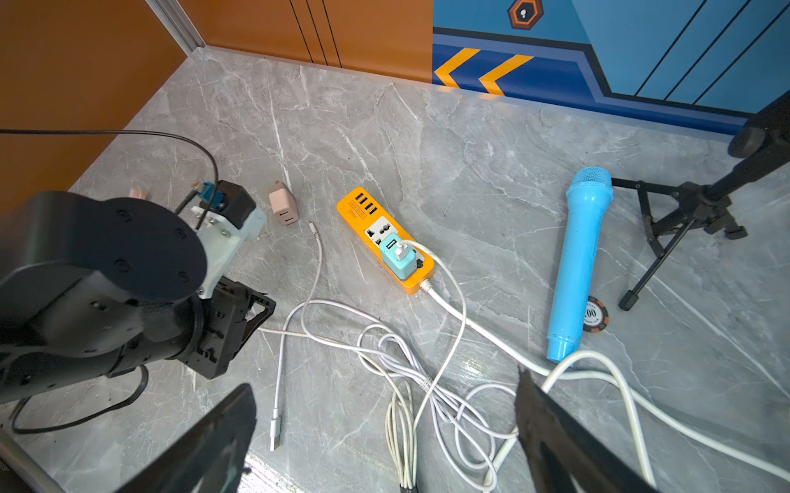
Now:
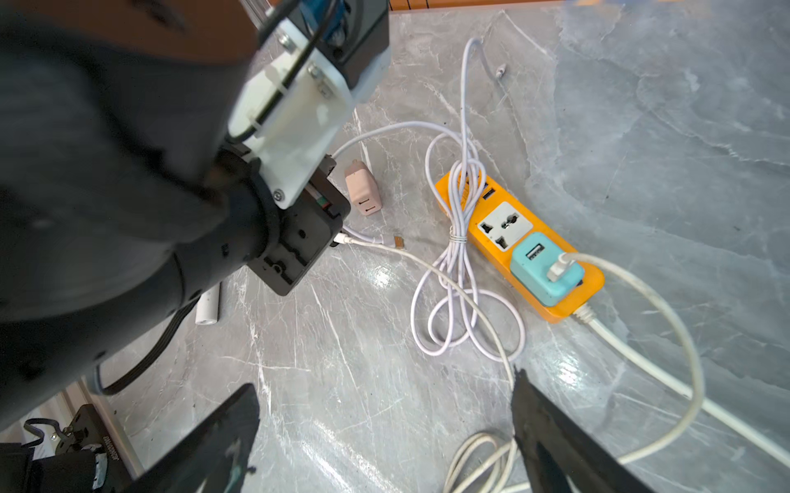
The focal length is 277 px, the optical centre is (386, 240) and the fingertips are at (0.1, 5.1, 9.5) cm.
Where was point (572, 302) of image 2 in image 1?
[417, 277]
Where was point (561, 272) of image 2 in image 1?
[400, 252]
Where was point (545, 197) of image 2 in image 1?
[410, 214]
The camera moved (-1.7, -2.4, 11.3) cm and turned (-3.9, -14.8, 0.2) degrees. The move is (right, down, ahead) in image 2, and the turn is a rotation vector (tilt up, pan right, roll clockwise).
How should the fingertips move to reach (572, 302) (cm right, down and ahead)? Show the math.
In image 1: (417, 277)
Lens distortion: small
With the camera's turn undone = (417, 277) rotated by (3.9, 14.8, -0.2) degrees = (493, 259)
Parallax in x = 493 - 572 = -79 px
Pixels from centre = 493 - 386 = 107 px
Depth = (focal length · move right - pixels from centre · move ahead) / parallax = (277 · (-1.7) - 107 · 11.3) / (-79) = (-470.9 - 1209.1) / (-79) = -1680 / (-79) = 21.3 cm
Right of the camera ≈ 14.4 cm
Down from the camera ≈ 4.5 cm
Offset = (right, down, depth) - fingertips = (14.4, 4.5, 21.3) - (0.1, 5.1, 9.5) = (14.3, -0.6, 11.8) cm
Between the fingers? no
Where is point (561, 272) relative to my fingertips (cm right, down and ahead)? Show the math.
In image 1: (400, 252)
Lens distortion: small
With the camera's turn undone = (400, 252) rotated by (3.9, 14.8, -0.2) degrees = (474, 233)
Parallax in x = 474 - 561 = -87 px
Pixels from centre = 474 - 386 = 88 px
Depth = (focal length · move right - pixels from centre · move ahead) / parallax = (277 · (-1.7) - 88 · 11.3) / (-87) = (-470.9 - 994.4) / (-87) = -1465.3 / (-87) = 16.8 cm
Right of the camera = (x - centre x) · depth / focal length = (561 - 386) · 16.8 / 277 = 10.6 cm
Down from the camera = (y - centre y) · depth / focal length = (272 - 240) · 16.8 / 277 = 1.9 cm
Offset = (right, down, depth) - fingertips = (10.6, 1.9, 16.8) - (0.1, 5.1, 9.5) = (10.5, -3.2, 7.3) cm
Between the fingers? no
